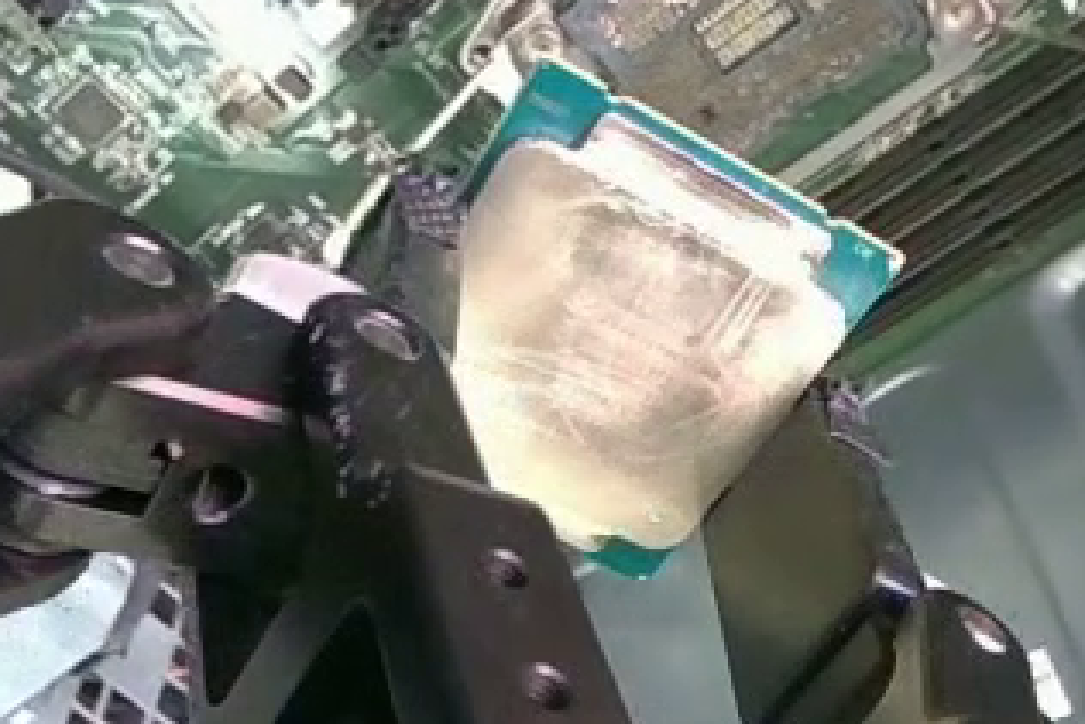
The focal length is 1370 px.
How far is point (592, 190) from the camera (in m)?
0.137
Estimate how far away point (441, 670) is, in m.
0.076
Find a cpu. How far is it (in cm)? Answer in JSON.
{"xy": [650, 355], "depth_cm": 14.7}
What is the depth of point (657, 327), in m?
0.145
